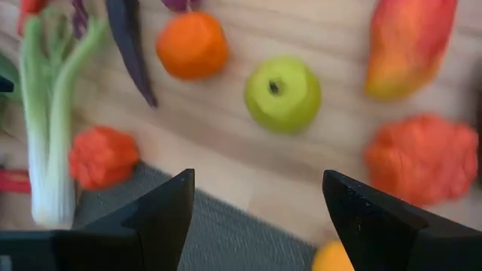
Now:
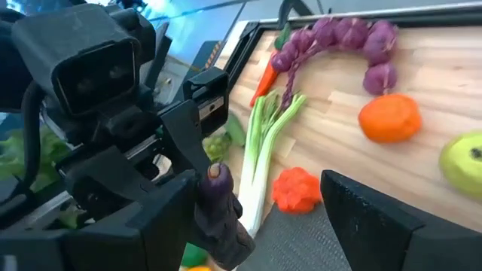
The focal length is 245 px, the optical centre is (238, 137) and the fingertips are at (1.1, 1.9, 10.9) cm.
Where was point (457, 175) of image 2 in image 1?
[259, 113]
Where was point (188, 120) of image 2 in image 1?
out of view
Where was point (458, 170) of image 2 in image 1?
[258, 108]
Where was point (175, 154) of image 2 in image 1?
out of view
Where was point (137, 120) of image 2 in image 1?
out of view
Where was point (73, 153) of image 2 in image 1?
out of view
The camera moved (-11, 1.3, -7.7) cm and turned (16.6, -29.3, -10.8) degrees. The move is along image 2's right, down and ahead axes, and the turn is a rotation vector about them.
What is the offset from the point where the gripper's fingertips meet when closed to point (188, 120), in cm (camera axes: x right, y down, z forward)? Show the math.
Same point in image 1: out of view, so can't triangulate
Depth by eye: about 16.2 cm
Right of the camera = (x - centre x) * depth / focal length = (188 - 238) * 16.2 / 245 = -3.3 cm
Down from the camera = (y - centre y) * depth / focal length = (120 - 137) * 16.2 / 245 = -1.1 cm
From the fingertips = (right, down, depth) - fingertips = (-3.3, -1.1, 16.2) - (1.1, 1.9, 10.9) = (-4.4, -3.0, 5.3) cm
If I closed now, would that point be between the fingertips? no
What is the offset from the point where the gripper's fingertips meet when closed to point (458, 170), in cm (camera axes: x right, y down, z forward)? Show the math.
Same point in image 1: (258, 108)
Lens distortion: small
With the camera's turn undone = (258, 108) rotated by (-16.6, 29.3, 10.8) degrees = (403, 202)
Shift in x = 403 - 458 = -55 px
Pixels from centre = 403 - 238 = 165 px
Depth = (focal length * move right - pixels from centre * move ahead) / shift = (245 * (-11) - 165 * (-7.7)) / (-55) = (-2695 - (-1270.5)) / (-55) = -1424.5 / (-55) = 25.9 cm
Right of the camera: about 23.5 cm
Down from the camera: about 3.6 cm
From the fingertips = (right, down, depth) - fingertips = (23.5, 3.6, 25.9) - (1.1, 1.9, 10.9) = (22.4, 1.7, 15.0) cm
If I closed now, would that point be between the fingertips? no
